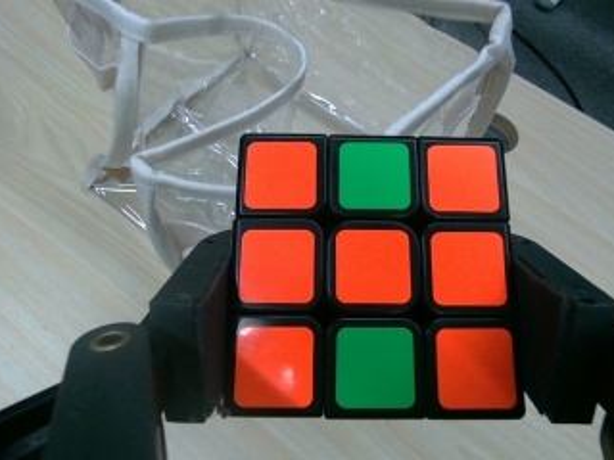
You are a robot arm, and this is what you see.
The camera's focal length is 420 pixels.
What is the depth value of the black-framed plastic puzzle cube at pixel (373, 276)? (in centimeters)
~8.1 cm
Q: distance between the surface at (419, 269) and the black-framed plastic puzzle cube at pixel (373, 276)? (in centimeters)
~0.9 cm
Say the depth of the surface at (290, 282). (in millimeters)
~81 mm
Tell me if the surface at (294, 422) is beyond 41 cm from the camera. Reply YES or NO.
NO
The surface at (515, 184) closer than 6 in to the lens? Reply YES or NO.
NO
